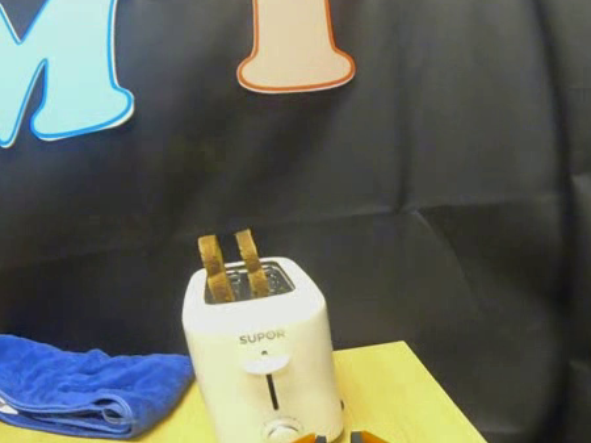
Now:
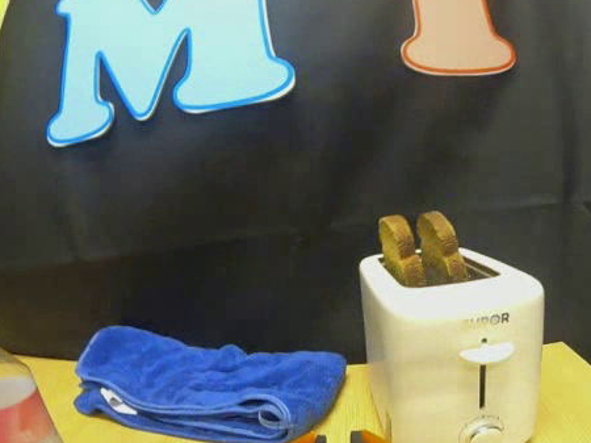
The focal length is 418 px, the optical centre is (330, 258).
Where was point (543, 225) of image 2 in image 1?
[375, 233]
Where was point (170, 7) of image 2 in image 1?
[33, 36]
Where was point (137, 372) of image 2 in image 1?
[18, 376]
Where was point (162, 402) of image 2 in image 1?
[36, 403]
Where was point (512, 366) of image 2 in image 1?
[296, 374]
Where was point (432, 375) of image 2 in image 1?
[226, 381]
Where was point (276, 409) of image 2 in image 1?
[119, 407]
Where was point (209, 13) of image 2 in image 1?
[65, 43]
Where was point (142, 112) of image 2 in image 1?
[6, 140]
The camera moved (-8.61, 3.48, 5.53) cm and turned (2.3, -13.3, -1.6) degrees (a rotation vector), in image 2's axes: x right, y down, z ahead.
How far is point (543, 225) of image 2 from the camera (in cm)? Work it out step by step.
In image 1: (375, 233)
Lens distortion: too large to triangulate
Estimated depth ≈ 50.8 cm
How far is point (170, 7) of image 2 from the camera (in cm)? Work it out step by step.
In image 1: (33, 36)
Lens distortion: too large to triangulate
Estimated depth ≈ 43.4 cm
